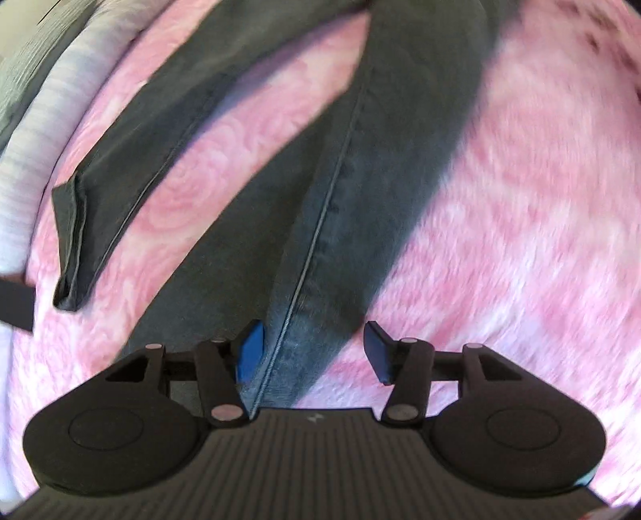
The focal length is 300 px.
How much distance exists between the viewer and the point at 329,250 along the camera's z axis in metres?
0.173

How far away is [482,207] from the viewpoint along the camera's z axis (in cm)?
16.3

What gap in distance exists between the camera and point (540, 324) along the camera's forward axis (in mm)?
138

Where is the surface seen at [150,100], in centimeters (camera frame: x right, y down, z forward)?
(-19.5, -18.7, 27.7)

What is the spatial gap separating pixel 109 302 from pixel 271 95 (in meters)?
0.254

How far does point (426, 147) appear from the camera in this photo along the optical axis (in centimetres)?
17.4

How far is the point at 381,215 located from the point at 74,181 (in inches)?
14.30

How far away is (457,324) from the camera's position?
0.156 metres

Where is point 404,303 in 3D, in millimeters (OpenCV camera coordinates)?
(50, 25, 169)

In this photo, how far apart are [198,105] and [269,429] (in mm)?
295

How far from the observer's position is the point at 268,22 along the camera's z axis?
0.254 metres

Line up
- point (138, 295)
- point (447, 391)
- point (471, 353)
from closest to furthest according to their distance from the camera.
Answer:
point (471, 353) → point (447, 391) → point (138, 295)

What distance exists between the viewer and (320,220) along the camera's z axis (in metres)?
0.176

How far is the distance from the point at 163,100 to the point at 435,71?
10.76 inches

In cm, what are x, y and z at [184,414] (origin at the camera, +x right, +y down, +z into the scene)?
(-3.1, 3.6, 6.0)

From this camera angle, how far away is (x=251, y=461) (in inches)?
1.94

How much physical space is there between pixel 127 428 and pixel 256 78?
29.1 cm

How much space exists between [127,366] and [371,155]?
0.168 metres

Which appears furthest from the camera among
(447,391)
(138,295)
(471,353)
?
(138,295)

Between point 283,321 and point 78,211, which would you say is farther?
point 78,211

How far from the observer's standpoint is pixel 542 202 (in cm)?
14.8

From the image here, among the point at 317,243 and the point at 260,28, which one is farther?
the point at 260,28

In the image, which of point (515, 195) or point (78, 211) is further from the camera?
point (78, 211)
